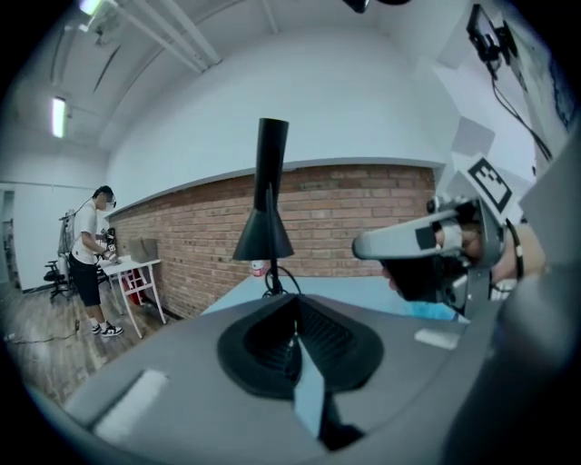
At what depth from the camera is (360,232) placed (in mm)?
773

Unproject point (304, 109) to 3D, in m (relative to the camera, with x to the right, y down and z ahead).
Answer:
(0.068, -0.706, 0.648)

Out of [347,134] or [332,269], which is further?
[332,269]

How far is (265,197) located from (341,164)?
28.67 inches

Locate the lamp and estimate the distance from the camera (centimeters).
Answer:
(265, 218), 23.8 centimeters

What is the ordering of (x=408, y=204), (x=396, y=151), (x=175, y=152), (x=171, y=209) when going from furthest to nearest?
1. (x=171, y=209)
2. (x=175, y=152)
3. (x=408, y=204)
4. (x=396, y=151)

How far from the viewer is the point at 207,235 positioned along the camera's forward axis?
0.978m

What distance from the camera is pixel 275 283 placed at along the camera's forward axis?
0.692ft

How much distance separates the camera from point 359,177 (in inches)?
29.67

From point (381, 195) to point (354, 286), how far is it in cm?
55.9

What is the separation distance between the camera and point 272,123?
0.517ft

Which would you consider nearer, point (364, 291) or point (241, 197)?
point (364, 291)

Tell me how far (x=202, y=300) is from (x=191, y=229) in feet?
2.161

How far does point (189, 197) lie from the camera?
3.293 feet

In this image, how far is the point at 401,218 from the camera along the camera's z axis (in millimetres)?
718

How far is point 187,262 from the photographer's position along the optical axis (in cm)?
105.0

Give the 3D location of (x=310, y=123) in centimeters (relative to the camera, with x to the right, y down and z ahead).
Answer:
(10.1, -59.1, 64.9)

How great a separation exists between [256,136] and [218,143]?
0.955 feet
